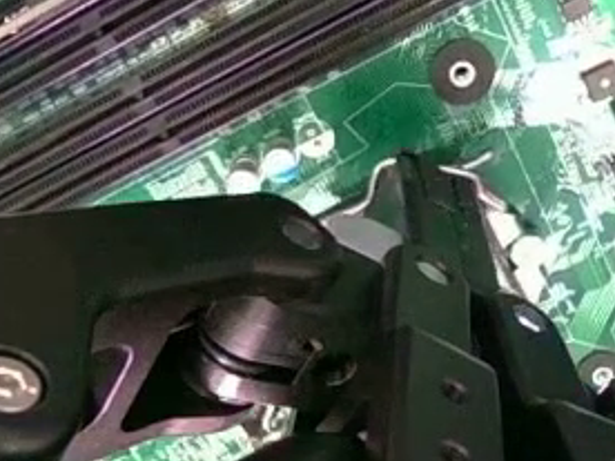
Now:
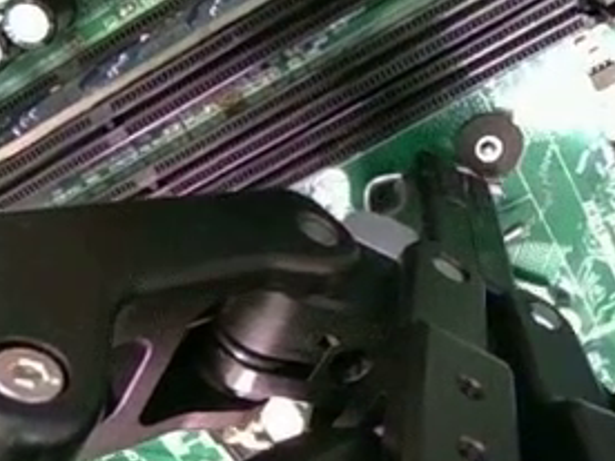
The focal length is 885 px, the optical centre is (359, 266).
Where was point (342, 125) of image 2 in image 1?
[321, 44]
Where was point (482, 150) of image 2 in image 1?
[456, 75]
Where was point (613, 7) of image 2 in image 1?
out of view
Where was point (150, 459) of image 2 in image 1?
hidden
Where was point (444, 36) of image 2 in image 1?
out of view
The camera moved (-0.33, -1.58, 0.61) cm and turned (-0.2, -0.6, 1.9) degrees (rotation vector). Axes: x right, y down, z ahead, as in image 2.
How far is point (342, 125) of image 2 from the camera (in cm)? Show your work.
In image 1: (321, 44)
Lens distortion: small
Corrected for the turn = (321, 44) rotated by (0.2, 0.6, -1.9) degrees = (323, 42)
Parallax in y = 42 - 125 = -83 px
Pixels from centre = 42 - 266 = -224 px
Depth = (focal length * move down - pixels from centre * move ahead) / parallax = (885 * (-1.58) - (-224) * 0.61) / (-83) = (-1398.3 - (-136.64)) / (-83) = -1261.66 / (-83) = 15.2 cm
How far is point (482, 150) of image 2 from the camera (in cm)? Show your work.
In image 1: (456, 75)
Lens distortion: small
Corrected for the turn = (456, 75) rotated by (0.2, 0.6, -1.9) degrees = (459, 68)
Parallax in y = 68 - 150 = -82 px
Pixels from centre = 68 - 266 = -198 px
Depth = (focal length * move down - pixels from centre * move ahead) / parallax = (885 * (-1.58) - (-198) * 0.61) / (-82) = (-1398.3 - (-120.78)) / (-82) = -1277.52 / (-82) = 15.6 cm
